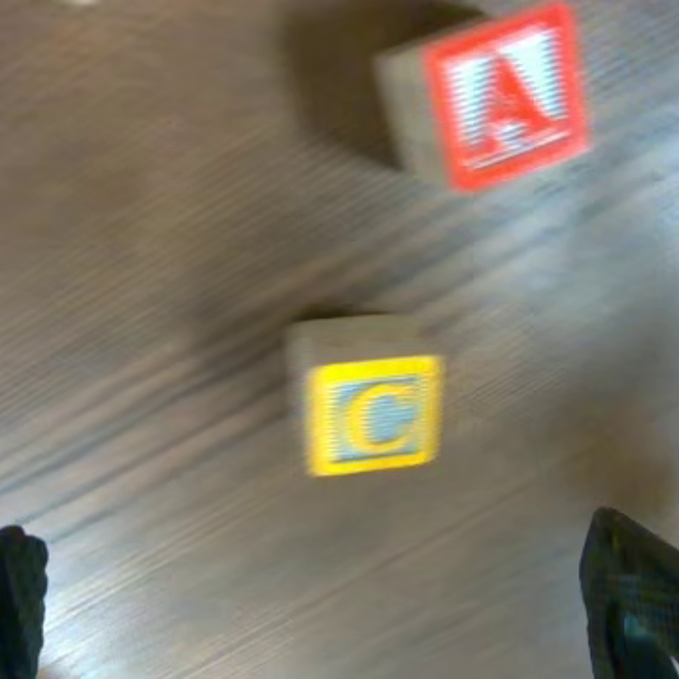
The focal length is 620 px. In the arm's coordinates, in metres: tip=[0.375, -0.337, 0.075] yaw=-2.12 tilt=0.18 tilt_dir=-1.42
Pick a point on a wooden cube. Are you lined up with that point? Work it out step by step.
Wooden cube: pixel (364, 366)
Where the gripper would land: (251, 367)
Error right in the picture: about 0.024 m
Error up in the picture: about 0.010 m
Picture right, in the arm's axes = (cos(yaw), sin(yaw)) = (cos(-2.12), sin(-2.12)) = (-0.522, -0.853)
Picture up, in the arm's axes = (-sin(yaw), cos(yaw)) = (0.853, -0.522)
Move = error right * picture right + error up * picture up = 0.024 * (-0.522, -0.853) + 0.010 * (0.853, -0.522) = (-0.004, -0.026) m
New position = tip + move = (0.375, -0.337) + (-0.004, -0.026) = (0.371, -0.363) m
Distance to move = sqrt((-0.004)^2 + (-0.026)^2) = 0.026 m
Lined up (within 0.02 m)? 0.026 >= 0.02, so no
